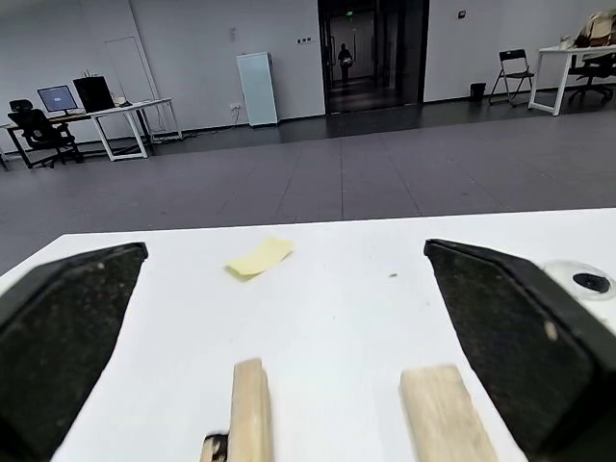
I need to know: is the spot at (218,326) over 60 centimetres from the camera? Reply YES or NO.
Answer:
NO.
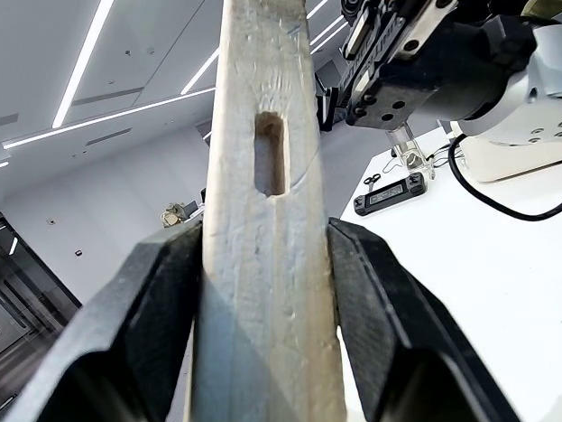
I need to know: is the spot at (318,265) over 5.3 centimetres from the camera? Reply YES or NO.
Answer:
YES.
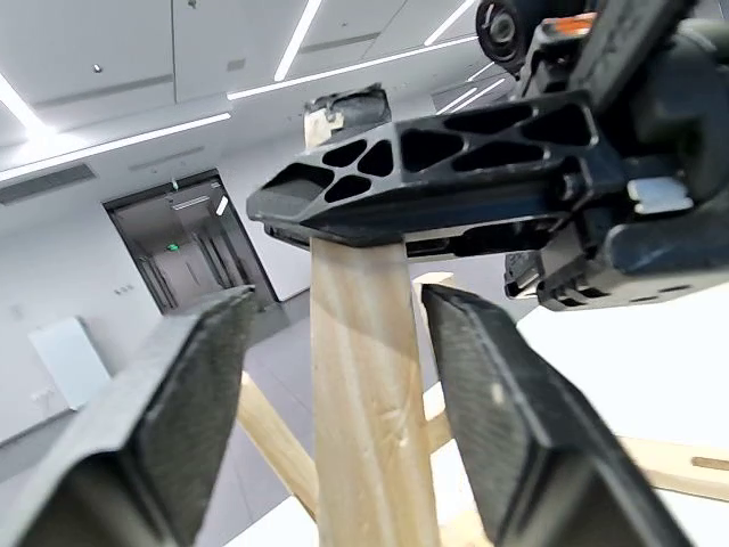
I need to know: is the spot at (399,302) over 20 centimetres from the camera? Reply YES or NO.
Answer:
NO.
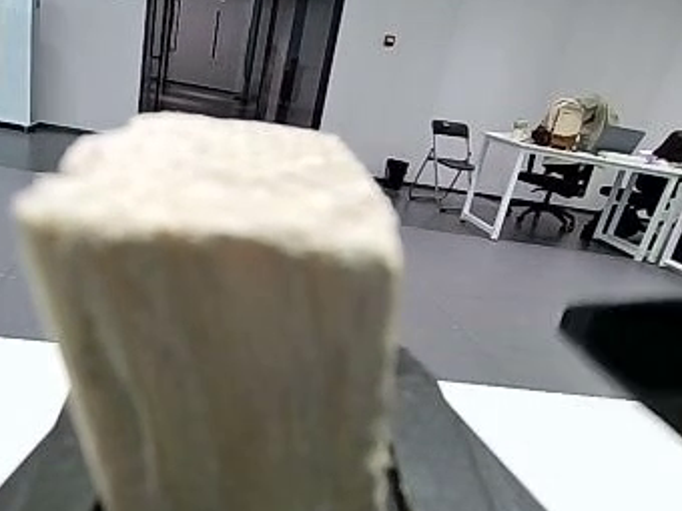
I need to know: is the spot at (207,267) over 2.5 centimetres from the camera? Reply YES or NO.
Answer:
YES.
